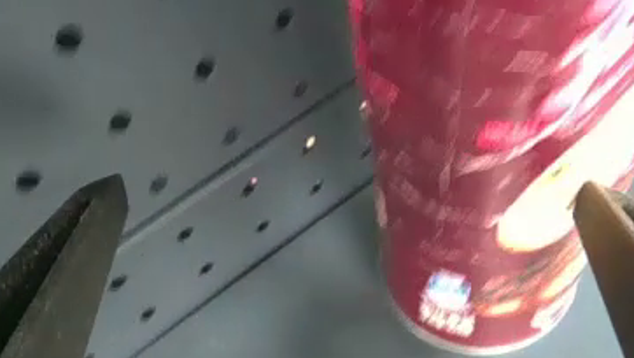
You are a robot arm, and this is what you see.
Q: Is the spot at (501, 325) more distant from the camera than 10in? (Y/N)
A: N
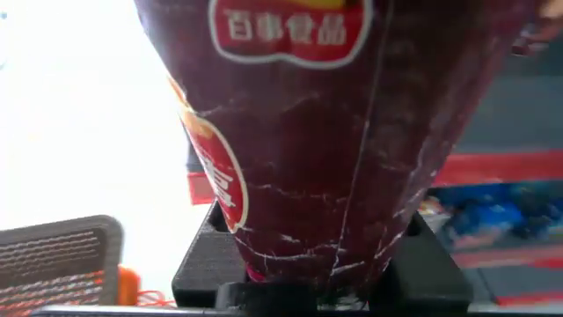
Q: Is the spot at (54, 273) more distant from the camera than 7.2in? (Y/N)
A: Y
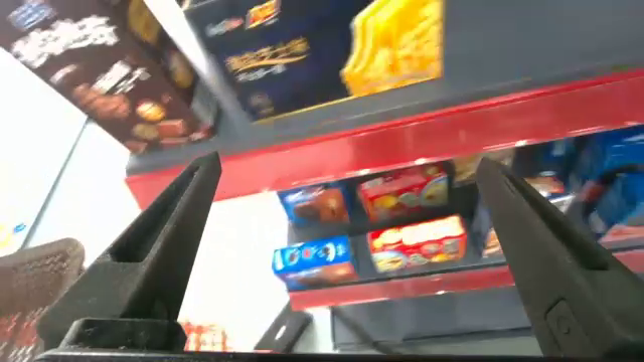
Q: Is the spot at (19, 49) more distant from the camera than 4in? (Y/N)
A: Y
